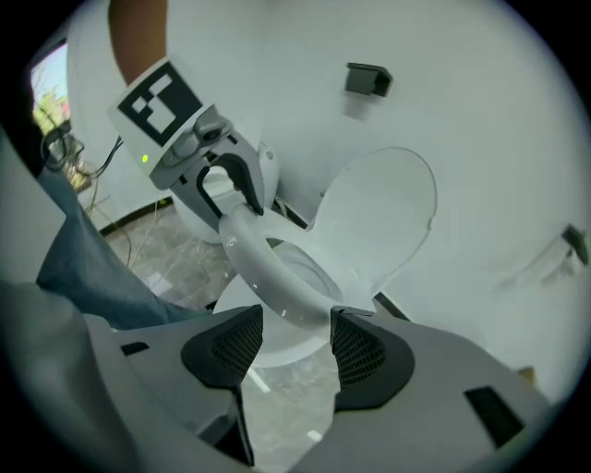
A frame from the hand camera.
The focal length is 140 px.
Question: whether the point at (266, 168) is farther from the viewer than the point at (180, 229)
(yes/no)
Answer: no

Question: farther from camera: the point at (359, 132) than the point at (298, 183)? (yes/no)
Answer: no

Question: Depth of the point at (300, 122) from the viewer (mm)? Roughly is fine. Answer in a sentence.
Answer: Along the camera's viewing axis, the point at (300, 122) is 739 millimetres out.

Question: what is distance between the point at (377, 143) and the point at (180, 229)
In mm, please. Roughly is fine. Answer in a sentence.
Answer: The point at (377, 143) and the point at (180, 229) are 1470 millimetres apart.

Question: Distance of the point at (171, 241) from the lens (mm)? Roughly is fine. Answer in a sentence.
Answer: The camera sees the point at (171, 241) at a depth of 873 millimetres.

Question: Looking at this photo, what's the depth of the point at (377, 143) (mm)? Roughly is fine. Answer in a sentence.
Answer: The point at (377, 143) appears at a camera distance of 512 millimetres.

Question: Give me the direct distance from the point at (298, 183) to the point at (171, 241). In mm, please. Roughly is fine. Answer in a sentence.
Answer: In the real scene, the point at (298, 183) and the point at (171, 241) are separated by 1108 millimetres, point to point.

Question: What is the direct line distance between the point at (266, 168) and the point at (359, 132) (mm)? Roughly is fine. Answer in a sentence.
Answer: The segment joining the point at (266, 168) and the point at (359, 132) has a length of 522 millimetres.

